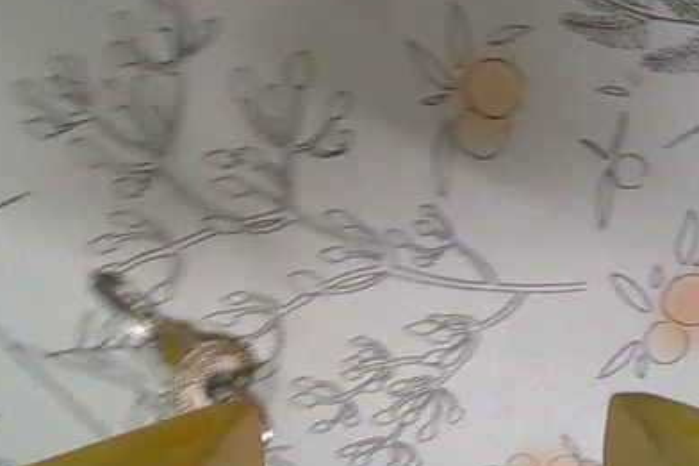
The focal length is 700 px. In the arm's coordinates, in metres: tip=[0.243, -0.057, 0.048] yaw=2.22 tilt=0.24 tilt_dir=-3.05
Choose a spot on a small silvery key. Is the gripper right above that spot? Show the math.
Small silvery key: pixel (184, 354)
Going straight down, the gripper lands at: (407, 316)
Offset right in the picture ~ -0.041 m
Offset up in the picture ~ -0.005 m
Picture right, in the arm's axes = (cos(yaw), sin(yaw)) = (cos(2.22), sin(2.22)) = (-0.605, 0.797)
Picture up, in the arm's axes = (-sin(yaw), cos(yaw)) = (-0.797, -0.605)
Move = offset right * picture right + offset up * picture up = -0.041 * (-0.605, 0.797) + (-0.005) * (-0.797, -0.605) = (0.029, -0.030) m
Goal = tip + move = (0.243, -0.057) + (0.029, -0.030) = (0.272, -0.087) m
Length of the move = sqrt(0.029**2 + (-0.030)**2) = 0.042 m
Lined up (within 0.02 m)? 0.042 >= 0.02, so no
